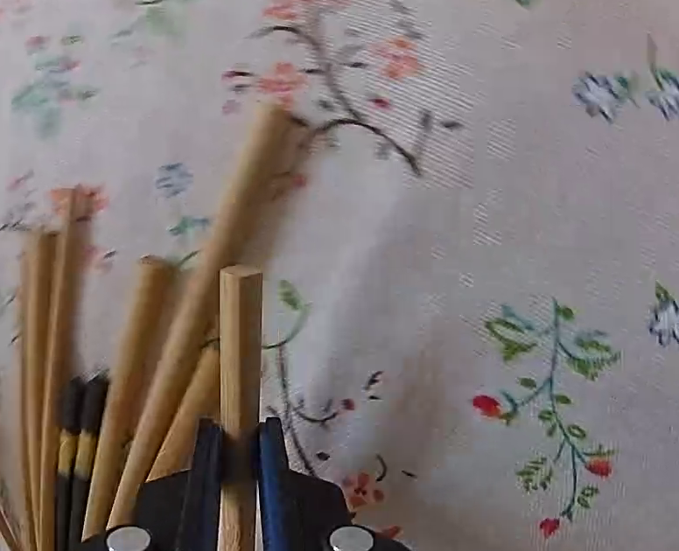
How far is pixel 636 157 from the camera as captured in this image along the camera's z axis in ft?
0.331

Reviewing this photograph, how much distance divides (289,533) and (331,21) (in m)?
0.112

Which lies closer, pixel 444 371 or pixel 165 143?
pixel 444 371

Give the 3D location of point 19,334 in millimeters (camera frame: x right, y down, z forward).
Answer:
(-127, 23, 187)

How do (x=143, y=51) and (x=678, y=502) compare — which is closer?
(x=678, y=502)

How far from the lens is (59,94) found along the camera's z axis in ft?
0.527

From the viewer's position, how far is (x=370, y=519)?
0.137m

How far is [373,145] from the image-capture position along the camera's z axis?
123mm

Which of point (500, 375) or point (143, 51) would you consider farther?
point (143, 51)

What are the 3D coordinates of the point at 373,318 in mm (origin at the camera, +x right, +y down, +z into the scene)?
(8, 10, 129)

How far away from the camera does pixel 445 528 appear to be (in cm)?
12.9

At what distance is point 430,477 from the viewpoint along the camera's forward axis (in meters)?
0.129

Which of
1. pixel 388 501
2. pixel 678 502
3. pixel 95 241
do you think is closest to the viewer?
pixel 678 502

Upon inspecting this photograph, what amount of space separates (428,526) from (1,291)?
0.601 feet

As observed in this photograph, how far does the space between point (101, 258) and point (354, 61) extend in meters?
0.101

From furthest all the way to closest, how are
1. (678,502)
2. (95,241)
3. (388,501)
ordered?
(95,241)
(388,501)
(678,502)

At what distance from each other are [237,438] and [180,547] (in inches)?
1.63

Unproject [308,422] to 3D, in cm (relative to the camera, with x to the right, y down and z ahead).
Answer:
(-0.8, 3.9, 14.0)

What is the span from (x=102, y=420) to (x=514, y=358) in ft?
0.450

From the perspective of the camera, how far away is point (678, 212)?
0.099 metres

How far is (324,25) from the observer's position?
0.123 metres

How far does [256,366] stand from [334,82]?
0.069 m

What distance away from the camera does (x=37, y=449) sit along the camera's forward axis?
0.189 m
